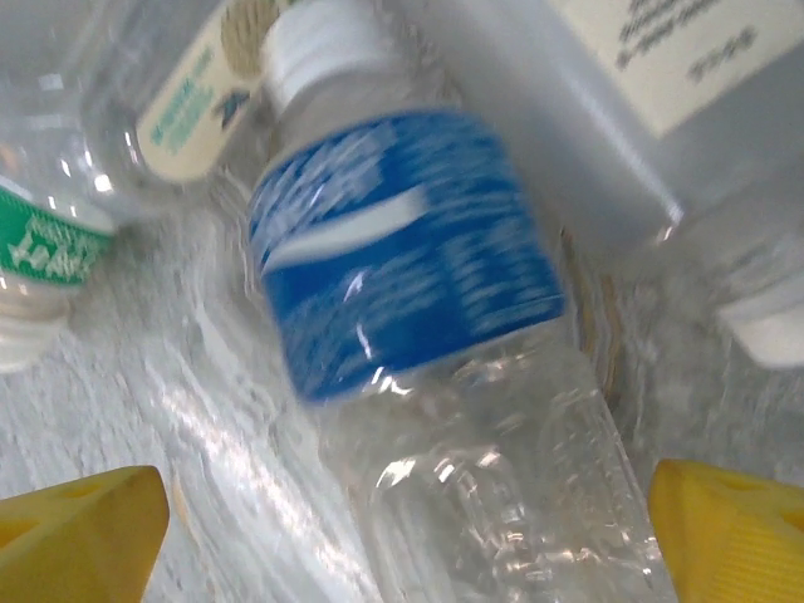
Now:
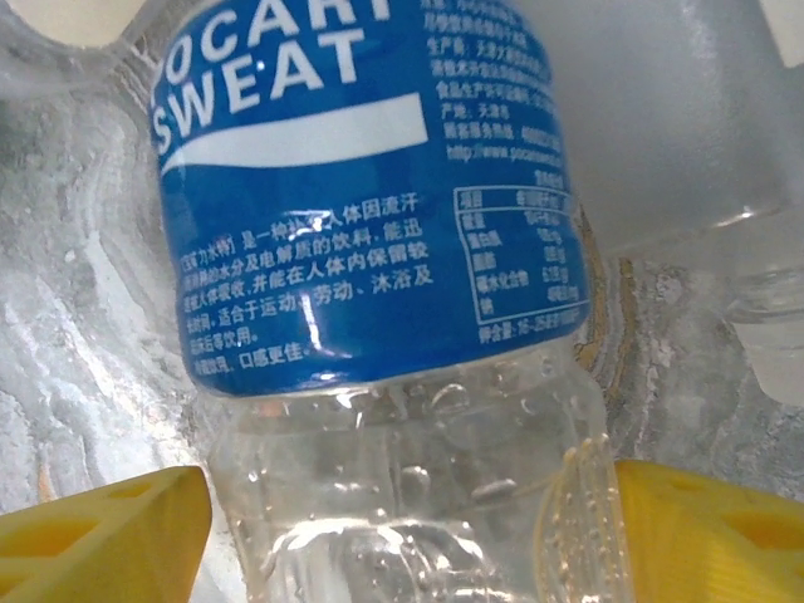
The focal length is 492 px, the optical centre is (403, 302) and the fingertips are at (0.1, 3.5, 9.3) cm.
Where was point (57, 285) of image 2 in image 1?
[177, 343]
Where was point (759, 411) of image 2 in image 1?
[745, 395]
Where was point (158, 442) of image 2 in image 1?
[253, 453]
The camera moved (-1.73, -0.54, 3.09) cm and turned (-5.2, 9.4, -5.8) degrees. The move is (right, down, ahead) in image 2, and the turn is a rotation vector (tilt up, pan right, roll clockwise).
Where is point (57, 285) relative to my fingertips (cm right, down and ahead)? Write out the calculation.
Match in image 1: (177, 343)
Lens distortion: small
With the camera's turn undone = (177, 343) rotated by (5.2, -9.4, 5.8) degrees = (70, 270)
Disparity in y = 270 − 285 = -15 px
Pixels from centre = 270 − 302 = -32 px
Depth = (focal length × move down − pixels from centre × move ahead) ÷ disparity = (492 × (-0.54) − (-32) × 3.09) ÷ (-15) = (-265.68 − (-98.88)) ÷ (-15) = -166.8 ÷ (-15) = 11.1 cm
Right of the camera = (x − centre x) × depth ÷ focal length = (57 − 403) × 11.1 ÷ 492 = -7.8 cm
Down from the camera = (y − centre y) × depth ÷ focal length = (285 − 302) × 11.1 ÷ 492 = -0.4 cm
Offset = (right, down, depth) − fingertips = (-7.8, -0.4, 11.1) − (0.1, 3.5, 9.3) = (-7.9, -3.9, 1.8) cm
Between the fingers? no
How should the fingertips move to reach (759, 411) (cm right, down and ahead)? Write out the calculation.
Match in image 1: (745, 395)
Lens distortion: small
With the camera's turn undone = (745, 395) rotated by (5.2, -9.4, 5.8) degrees = (625, 370)
Disparity in x = 625 − 759 = -134 px
Pixels from centre = 625 − 403 = 222 px
Depth = (focal length × move right − pixels from centre × move ahead) ÷ disparity = (492 × (-1.73) − 222 × 3.09) ÷ (-134) = (-851.16 − 685.98) ÷ (-134) = -1537.14 ÷ (-134) = 11.5 cm
Right of the camera = (x − centre x) × depth ÷ focal length = (759 − 403) × 11.5 ÷ 492 = 8.3 cm
Down from the camera = (y − centre y) × depth ÷ focal length = (411 − 302) × 11.5 ÷ 492 = 2.5 cm
Offset = (right, down, depth) − fingertips = (8.3, 2.5, 11.5) − (0.1, 3.5, 9.3) = (8.2, -1.0, 2.2) cm
Between the fingers? no
